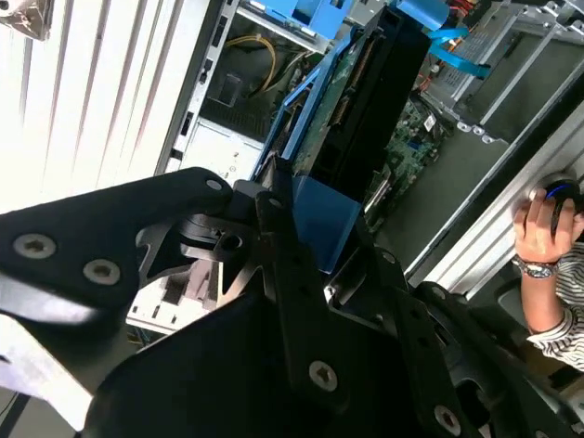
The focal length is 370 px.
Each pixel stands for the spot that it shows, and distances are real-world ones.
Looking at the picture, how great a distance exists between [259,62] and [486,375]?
18.44 inches

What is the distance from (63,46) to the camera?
1.540 feet

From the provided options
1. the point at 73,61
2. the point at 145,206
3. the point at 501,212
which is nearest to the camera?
the point at 145,206

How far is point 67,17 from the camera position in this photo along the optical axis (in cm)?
45.1

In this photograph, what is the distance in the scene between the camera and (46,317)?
0.06 metres

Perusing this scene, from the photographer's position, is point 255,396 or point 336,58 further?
point 336,58

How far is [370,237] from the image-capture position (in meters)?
0.13

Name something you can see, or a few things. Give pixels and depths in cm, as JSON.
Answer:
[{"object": "sleeve", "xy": [566, 323], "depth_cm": 75.5}]

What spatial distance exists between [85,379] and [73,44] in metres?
0.54

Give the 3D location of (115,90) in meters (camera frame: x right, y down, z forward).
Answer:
(-0.245, -0.179, 0.504)

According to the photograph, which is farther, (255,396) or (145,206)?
(145,206)

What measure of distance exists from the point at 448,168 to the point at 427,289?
433 mm

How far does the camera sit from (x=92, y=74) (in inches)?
19.32

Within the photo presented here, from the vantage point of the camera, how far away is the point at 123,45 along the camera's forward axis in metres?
0.47

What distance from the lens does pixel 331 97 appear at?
152 millimetres

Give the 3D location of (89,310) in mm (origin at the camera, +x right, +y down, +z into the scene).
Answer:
(-35, 16, 62)

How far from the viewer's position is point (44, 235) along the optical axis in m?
0.07
